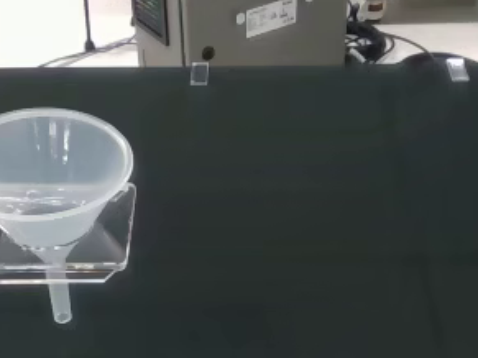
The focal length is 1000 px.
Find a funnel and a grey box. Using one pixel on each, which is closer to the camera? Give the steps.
Funnel: pixel (41, 189), depth ≈ 51.5 cm
Grey box: pixel (247, 4), depth ≈ 210.8 cm
Depths: 51.5 < 210.8
Answer: funnel
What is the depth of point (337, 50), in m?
2.333
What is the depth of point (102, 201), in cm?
48.2
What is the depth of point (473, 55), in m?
2.574
